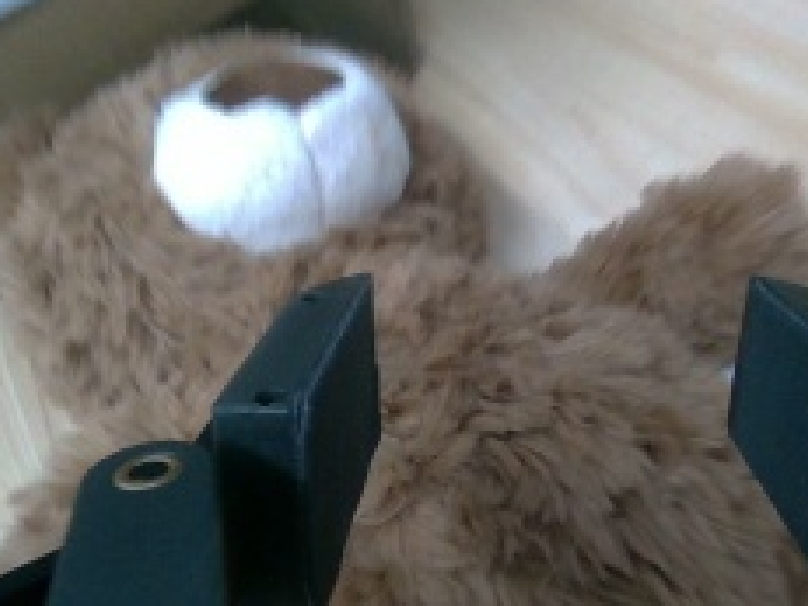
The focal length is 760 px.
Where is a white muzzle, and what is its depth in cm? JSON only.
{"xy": [285, 148], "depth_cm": 19.3}
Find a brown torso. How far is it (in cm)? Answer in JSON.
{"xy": [564, 478], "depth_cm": 16.2}
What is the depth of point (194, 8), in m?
0.244
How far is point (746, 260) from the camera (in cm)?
21.0
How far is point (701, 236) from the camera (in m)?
0.210
